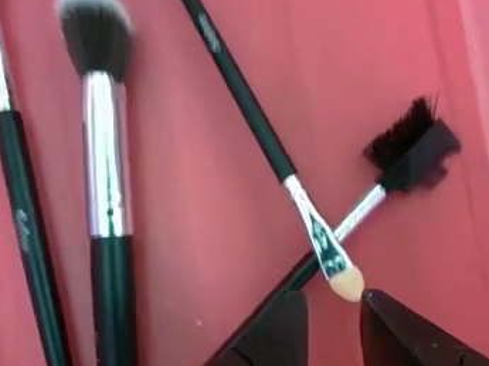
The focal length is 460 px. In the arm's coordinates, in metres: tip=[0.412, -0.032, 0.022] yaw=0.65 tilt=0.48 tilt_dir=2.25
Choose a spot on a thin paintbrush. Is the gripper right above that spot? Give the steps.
Thin paintbrush: at (340, 271)
Where the gripper would land: (332, 308)
Error right in the picture: about 0.002 m
Error up in the picture: about 0.011 m
Picture right, in the arm's axes = (cos(yaw), sin(yaw)) = (cos(0.65), sin(0.65)) = (0.796, 0.605)
Picture up, in the arm's axes = (-sin(yaw), cos(yaw)) = (-0.605, 0.796)
Move = error right * picture right + error up * picture up = 0.002 * (0.796, 0.605) + 0.011 * (-0.605, 0.796) = (-0.005, 0.010) m
Goal = tip + move = (0.412, -0.032) + (-0.005, 0.010) = (0.407, -0.022) m
Distance to move = sqrt((-0.005)^2 + 0.010^2) = 0.011 m
Lined up (within 0.02 m)? 0.011 < 0.02, so yes
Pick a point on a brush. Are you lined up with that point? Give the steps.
Brush: at (6, 115)
Where the gripper would land: (332, 308)
Error right in the picture: about -0.095 m
Error up in the picture: about 0.056 m
Picture right, in the arm's axes = (cos(yaw), sin(yaw)) = (cos(0.65), sin(0.65)) = (0.796, 0.605)
Picture up, in the arm's axes = (-sin(yaw), cos(yaw)) = (-0.605, 0.796)
Move = error right * picture right + error up * picture up = -0.095 * (0.796, 0.605) + 0.056 * (-0.605, 0.796) = (-0.110, -0.013) m
Goal = tip + move = (0.412, -0.032) + (-0.110, -0.013) = (0.302, -0.045) m
Distance to move = sqrt((-0.110)^2 + (-0.013)^2) = 0.111 m
Lined up (within 0.02 m)? 0.111 >= 0.02, so no
